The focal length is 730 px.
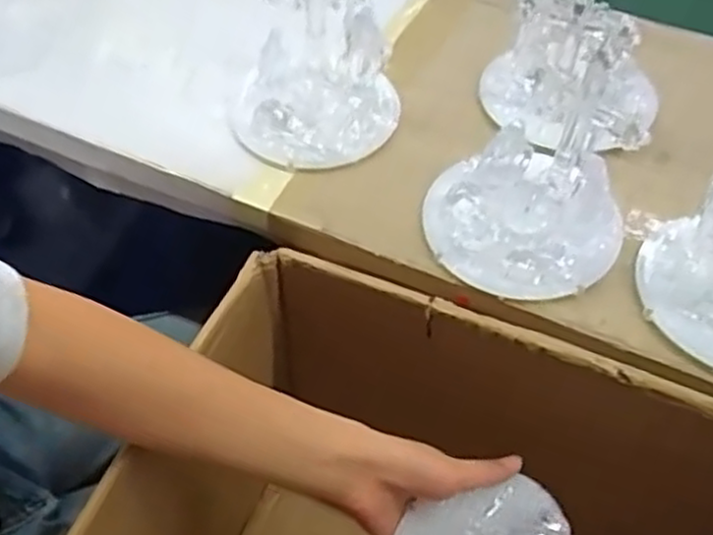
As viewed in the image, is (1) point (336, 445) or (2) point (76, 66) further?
(2) point (76, 66)

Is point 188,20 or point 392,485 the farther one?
point 188,20

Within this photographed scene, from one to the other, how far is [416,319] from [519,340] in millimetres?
69

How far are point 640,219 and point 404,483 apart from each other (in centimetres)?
25.4

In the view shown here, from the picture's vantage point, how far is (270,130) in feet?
1.902

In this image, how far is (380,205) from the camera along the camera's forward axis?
54.4cm

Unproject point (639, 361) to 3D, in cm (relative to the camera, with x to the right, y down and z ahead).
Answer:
(17.4, 6.0, 47.3)

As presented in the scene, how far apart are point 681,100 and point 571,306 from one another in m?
0.244

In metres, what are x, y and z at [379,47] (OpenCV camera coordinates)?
(0.015, -0.162, 0.572)

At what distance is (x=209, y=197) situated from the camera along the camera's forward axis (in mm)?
562

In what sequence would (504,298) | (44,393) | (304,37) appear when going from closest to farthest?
(44,393) < (504,298) < (304,37)

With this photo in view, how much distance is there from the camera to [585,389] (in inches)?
18.86

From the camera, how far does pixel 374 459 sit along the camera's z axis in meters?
0.449

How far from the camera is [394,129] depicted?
591 millimetres

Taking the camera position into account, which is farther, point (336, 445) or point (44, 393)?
point (336, 445)

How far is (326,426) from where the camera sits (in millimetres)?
448

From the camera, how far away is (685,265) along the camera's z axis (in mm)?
505

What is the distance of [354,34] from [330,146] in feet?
0.276

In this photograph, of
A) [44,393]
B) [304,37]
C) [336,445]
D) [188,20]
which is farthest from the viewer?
[188,20]

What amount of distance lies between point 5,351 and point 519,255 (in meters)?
0.327

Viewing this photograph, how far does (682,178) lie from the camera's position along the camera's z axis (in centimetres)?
56.5

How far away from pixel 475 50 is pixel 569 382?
1.081 feet

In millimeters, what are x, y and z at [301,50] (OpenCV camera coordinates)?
(-46, -170, 602)
